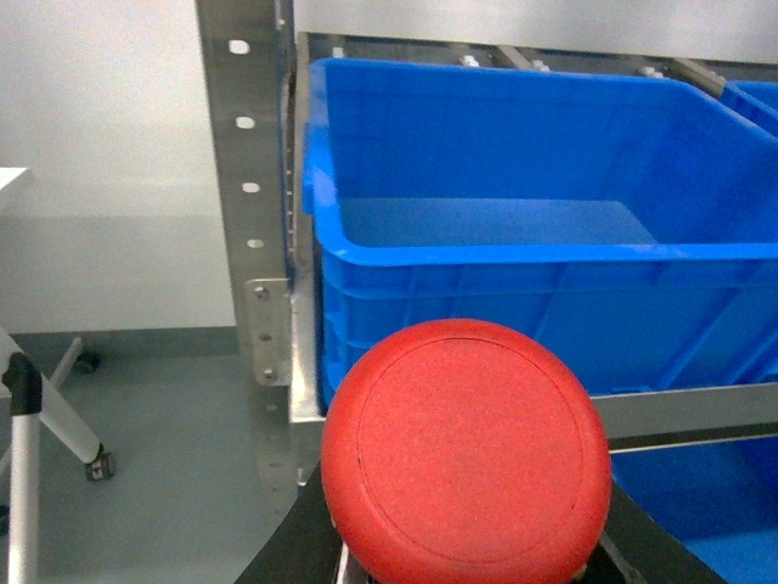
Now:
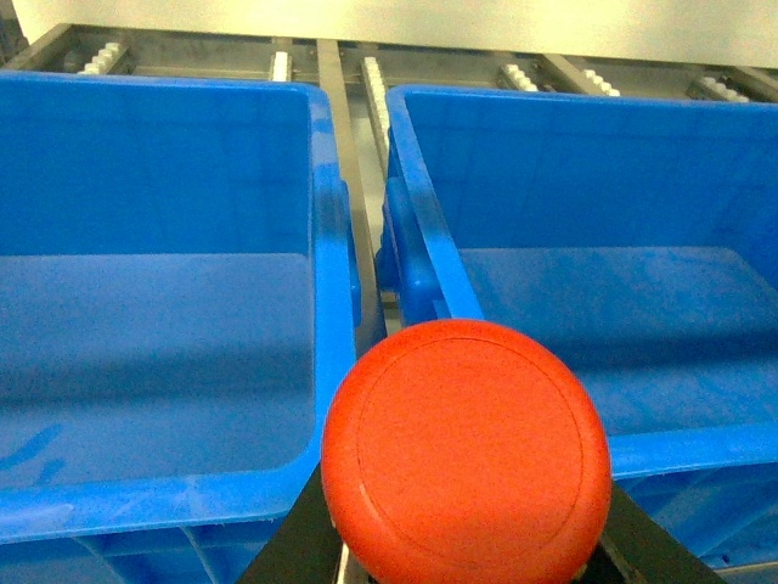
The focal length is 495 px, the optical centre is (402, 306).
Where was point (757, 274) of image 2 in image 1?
[643, 216]
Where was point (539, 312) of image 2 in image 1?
[455, 240]
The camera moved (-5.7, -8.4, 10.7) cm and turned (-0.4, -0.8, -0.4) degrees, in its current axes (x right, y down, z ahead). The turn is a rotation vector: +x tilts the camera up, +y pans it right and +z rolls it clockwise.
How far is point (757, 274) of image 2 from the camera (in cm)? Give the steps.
Match in image 1: (643, 216)
Lens distortion: small
Corrected for the turn = (643, 216) rotated by (0.4, 0.8, 0.4) degrees = (653, 214)
Parallax in x = 653 − 757 = -104 px
Pixels from centre = 653 − 402 = 251 px
Depth = (focal length × move right − pixels from centre × move ahead) / parallax = (495 × (-5.7) − 251 × 10.7) / (-104) = (-2821.5 − 2685.7) / (-104) = -5507.2 / (-104) = 53.0 cm
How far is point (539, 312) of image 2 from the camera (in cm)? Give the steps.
Match in image 1: (455, 240)
Lens distortion: small
Corrected for the turn = (455, 240) rotated by (0.4, 0.8, 0.4) degrees = (463, 237)
Parallax in x = 463 − 539 = -76 px
Pixels from centre = 463 − 402 = 61 px
Depth = (focal length × move right − pixels from centre × move ahead) / parallax = (495 × (-5.7) − 61 × 10.7) / (-76) = (-2821.5 − 652.7) / (-76) = -3474.2 / (-76) = 45.7 cm
